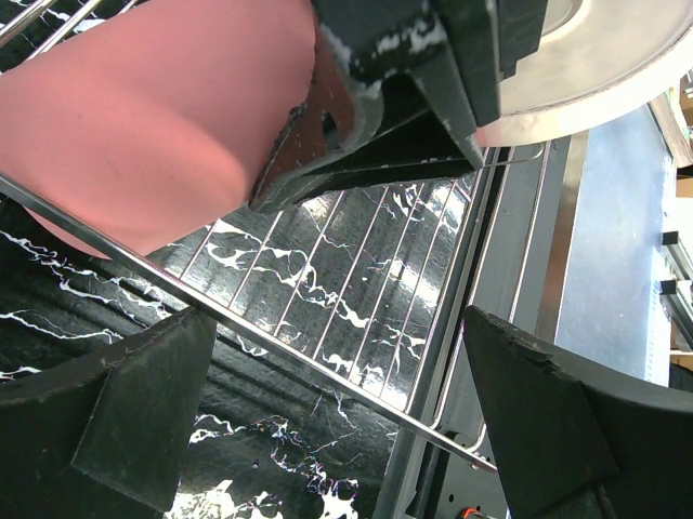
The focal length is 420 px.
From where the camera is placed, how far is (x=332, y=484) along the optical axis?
278mm

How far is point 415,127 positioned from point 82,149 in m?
0.098

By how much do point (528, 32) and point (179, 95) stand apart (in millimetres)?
93

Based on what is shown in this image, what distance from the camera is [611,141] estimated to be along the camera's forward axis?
0.692m

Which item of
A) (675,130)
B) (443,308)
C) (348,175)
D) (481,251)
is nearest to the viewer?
(348,175)

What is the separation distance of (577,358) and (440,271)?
0.275 meters

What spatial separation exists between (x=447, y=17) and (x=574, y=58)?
237mm

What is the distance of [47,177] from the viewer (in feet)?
0.412

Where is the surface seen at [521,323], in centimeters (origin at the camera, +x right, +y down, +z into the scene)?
(18.2, 6.3, 44.1)

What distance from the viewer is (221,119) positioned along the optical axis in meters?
0.122

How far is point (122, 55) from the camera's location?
0.388 ft

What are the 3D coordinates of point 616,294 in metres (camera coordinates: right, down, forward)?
(0.405, 0.047, 0.630)

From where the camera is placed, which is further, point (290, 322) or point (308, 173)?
point (290, 322)

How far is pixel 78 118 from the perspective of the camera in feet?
0.397

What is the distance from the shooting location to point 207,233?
243 mm

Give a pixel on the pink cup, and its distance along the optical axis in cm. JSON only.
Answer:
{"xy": [142, 120], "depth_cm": 12.2}

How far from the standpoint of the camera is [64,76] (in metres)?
0.120

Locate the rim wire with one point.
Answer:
[321,370]

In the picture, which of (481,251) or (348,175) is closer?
(348,175)
